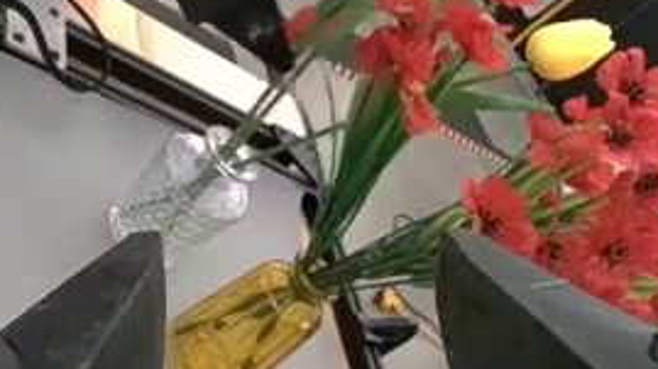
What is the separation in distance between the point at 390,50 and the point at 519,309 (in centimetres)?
32.8

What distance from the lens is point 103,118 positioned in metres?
0.609

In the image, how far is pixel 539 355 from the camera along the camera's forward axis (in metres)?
0.081

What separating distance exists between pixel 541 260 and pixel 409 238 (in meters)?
0.113

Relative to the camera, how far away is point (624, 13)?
4751 mm

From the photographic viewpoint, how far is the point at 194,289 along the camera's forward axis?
1.876 feet

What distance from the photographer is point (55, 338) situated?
0.233 ft

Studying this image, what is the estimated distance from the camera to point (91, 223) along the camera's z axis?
1.739ft

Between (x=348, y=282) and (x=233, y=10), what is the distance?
166 mm

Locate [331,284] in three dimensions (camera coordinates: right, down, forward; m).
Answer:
(0.000, 0.058, 0.473)

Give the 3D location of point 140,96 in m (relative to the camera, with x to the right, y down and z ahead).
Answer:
(-0.159, -0.074, 0.654)

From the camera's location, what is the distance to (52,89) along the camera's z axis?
58.1cm

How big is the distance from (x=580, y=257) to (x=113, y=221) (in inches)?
13.21

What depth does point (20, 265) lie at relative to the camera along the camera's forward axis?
1.517 ft

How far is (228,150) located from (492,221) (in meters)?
0.258

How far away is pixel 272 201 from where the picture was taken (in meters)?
0.726

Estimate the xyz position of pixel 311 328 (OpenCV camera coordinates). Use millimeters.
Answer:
(-12, 90, 509)
